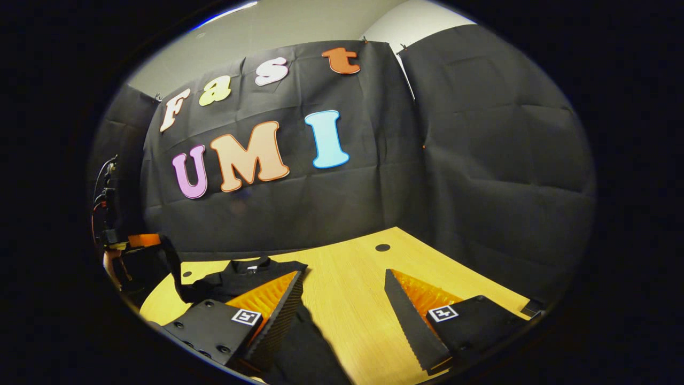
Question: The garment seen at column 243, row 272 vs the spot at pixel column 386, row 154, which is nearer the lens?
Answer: garment seen at column 243, row 272

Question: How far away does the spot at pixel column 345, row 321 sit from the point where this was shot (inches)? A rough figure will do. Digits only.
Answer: 11

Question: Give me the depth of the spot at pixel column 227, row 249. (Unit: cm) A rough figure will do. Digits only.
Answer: 75

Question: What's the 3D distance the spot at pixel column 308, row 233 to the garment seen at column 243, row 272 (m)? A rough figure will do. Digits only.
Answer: 0.35

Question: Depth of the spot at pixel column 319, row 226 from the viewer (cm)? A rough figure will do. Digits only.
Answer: 78

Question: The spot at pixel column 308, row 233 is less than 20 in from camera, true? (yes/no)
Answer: no

